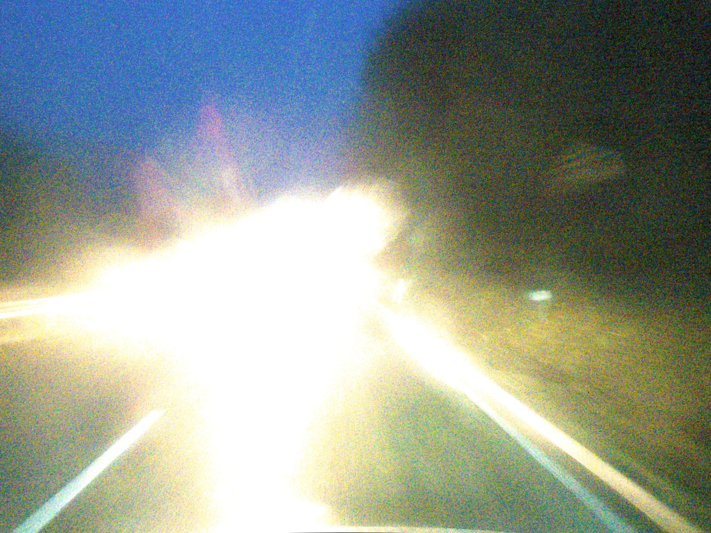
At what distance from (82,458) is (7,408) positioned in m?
2.23

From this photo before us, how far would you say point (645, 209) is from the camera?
1282 centimetres

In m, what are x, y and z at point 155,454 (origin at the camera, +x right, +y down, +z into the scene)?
(-1.58, 1.41, 5.63)

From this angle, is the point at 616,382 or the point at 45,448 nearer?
the point at 45,448

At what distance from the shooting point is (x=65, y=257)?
32255 mm

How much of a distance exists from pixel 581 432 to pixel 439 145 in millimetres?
28659

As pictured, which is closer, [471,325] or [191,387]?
[191,387]

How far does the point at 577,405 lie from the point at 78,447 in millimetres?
4813

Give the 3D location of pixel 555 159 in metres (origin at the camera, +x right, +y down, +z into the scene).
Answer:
(5.35, -2.73, 19.23)

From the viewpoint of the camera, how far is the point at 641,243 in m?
13.1

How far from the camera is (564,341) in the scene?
444 inches

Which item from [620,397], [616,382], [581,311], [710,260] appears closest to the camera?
[620,397]

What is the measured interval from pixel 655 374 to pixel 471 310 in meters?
9.86

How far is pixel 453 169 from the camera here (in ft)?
117

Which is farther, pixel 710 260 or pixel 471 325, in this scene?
pixel 471 325

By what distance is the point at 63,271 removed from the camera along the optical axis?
32.3m

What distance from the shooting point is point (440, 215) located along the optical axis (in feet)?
152

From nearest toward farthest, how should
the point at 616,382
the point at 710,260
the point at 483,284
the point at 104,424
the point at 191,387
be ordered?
the point at 104,424 → the point at 616,382 → the point at 191,387 → the point at 710,260 → the point at 483,284

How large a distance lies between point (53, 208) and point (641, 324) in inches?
1127

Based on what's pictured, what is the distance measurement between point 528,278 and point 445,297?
6286 millimetres

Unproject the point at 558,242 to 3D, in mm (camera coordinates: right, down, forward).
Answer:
(4985, -572, 17670)

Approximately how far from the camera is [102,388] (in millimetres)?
8513

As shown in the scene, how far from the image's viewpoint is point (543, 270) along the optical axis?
16604mm
